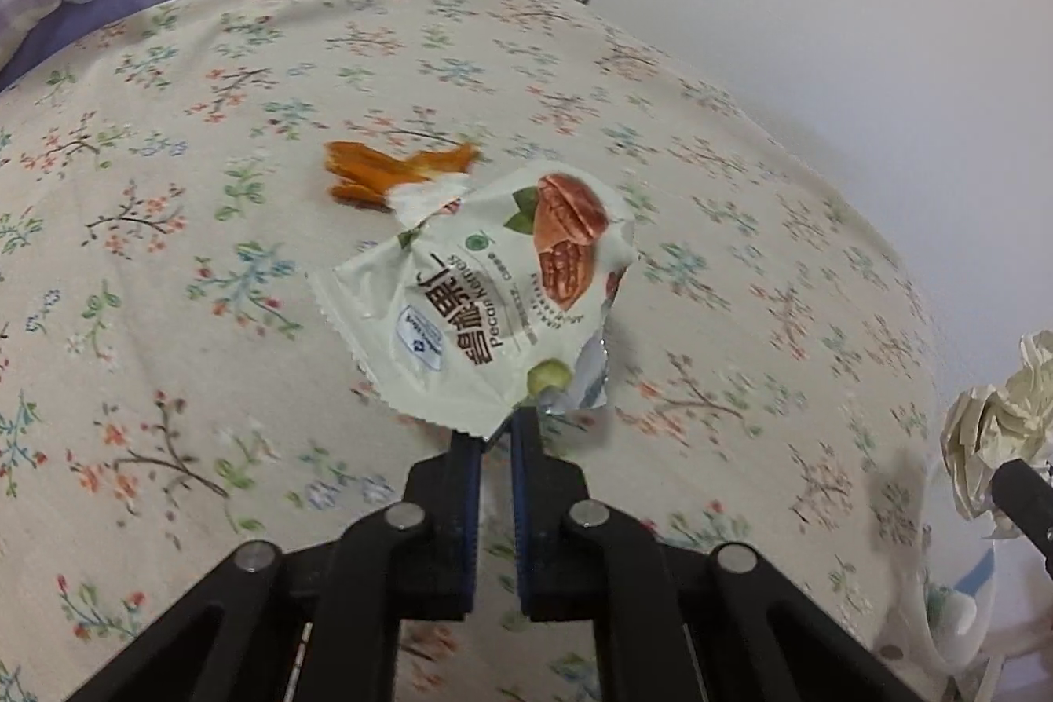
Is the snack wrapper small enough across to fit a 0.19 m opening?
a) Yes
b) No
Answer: a
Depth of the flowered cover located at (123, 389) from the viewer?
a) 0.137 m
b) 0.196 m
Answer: a
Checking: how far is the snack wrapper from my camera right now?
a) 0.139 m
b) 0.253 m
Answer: a
